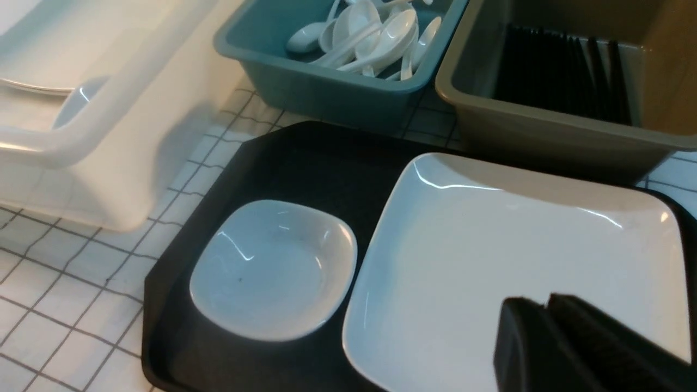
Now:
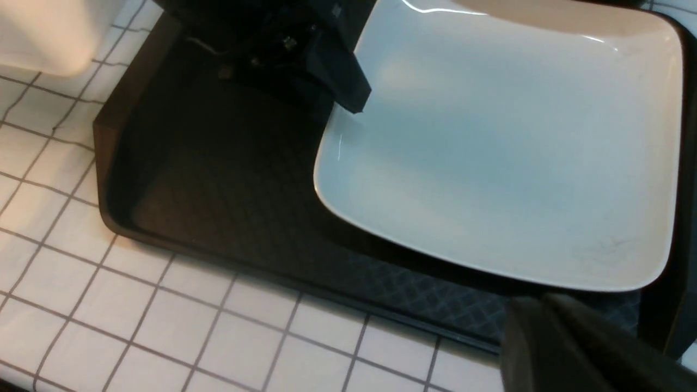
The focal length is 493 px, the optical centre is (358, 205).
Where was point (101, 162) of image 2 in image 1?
[149, 313]
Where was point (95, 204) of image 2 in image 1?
[137, 355]
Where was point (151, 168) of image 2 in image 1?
[191, 321]
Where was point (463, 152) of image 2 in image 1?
[482, 315]
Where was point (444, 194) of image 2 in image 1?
[465, 357]
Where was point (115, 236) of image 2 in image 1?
[152, 388]
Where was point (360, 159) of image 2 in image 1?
[386, 319]
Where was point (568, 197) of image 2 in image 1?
hidden
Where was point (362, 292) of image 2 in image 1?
out of view
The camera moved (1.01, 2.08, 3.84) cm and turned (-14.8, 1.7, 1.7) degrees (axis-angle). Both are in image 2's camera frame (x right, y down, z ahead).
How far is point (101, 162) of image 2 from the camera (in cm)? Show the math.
Same point in image 1: (149, 313)
Lens distortion: small
Corrected for the turn = (149, 313) rotated by (14.8, -1.7, -1.7) degrees = (138, 191)
Shift in x = 138 - 101 = 37 px
Pixels from centre = 138 - 358 = -220 px
Depth = (focal length × move right - pixels from centre × move ahead) / shift = (493 × 1.01 - (-220) × 3.84) / 37 = (497.93 - (-844.8)) / 37 = 1342.73 / 37 = 36.3 cm
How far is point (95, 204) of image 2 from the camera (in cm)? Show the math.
Same point in image 1: (137, 355)
Lens distortion: small
Corrected for the turn = (137, 355) rotated by (14.8, -1.7, -1.7) degrees = (132, 231)
Shift in x = 132 - 95 = 37 px
Pixels from centre = 132 - 358 = -226 px
Depth = (focal length × move right - pixels from centre × move ahead) / shift = (493 × 1.01 - (-226) × 3.84) / 37 = (497.93 - (-867.84)) / 37 = 1365.77 / 37 = 36.9 cm
